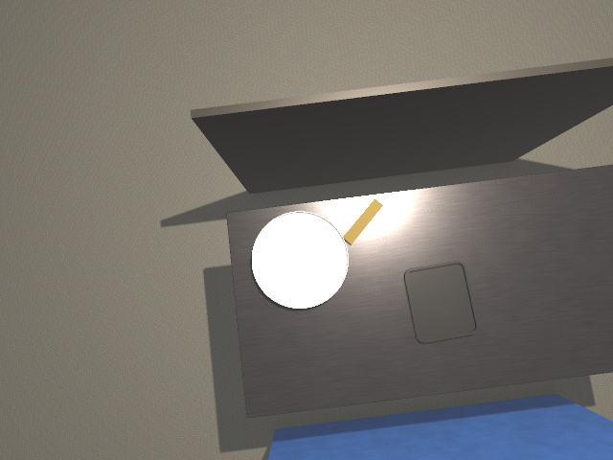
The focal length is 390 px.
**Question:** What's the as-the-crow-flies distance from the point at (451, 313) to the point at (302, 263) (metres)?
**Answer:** about 0.438 m

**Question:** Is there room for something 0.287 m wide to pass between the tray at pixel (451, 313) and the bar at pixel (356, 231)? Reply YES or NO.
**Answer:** NO

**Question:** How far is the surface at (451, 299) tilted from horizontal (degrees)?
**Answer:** about 0 deg

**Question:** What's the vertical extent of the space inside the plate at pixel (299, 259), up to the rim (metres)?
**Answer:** about 0.017 m

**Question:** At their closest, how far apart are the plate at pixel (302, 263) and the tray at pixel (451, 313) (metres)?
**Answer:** about 0.161 m

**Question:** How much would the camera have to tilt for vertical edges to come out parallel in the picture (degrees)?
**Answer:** about 83 deg

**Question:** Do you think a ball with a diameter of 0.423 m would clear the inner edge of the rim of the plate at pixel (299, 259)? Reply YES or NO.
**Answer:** NO

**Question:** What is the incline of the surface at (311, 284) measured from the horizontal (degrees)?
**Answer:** about 0 deg

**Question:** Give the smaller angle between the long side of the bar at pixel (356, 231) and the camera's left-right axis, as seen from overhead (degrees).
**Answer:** about 50 deg

